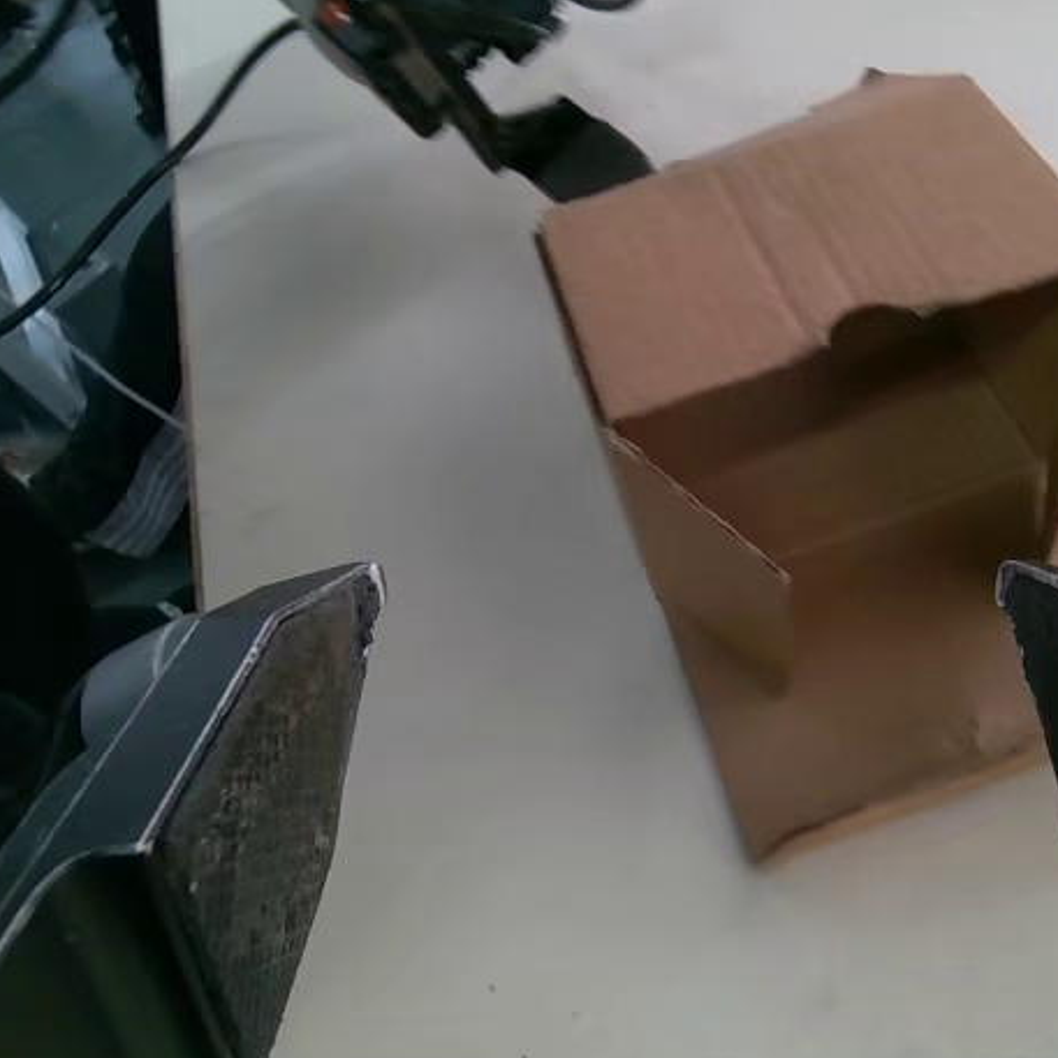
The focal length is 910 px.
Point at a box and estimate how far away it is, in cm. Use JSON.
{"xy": [839, 320], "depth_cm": 16.9}
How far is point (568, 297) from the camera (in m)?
0.182
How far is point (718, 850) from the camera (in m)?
0.185
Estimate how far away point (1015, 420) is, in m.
0.207
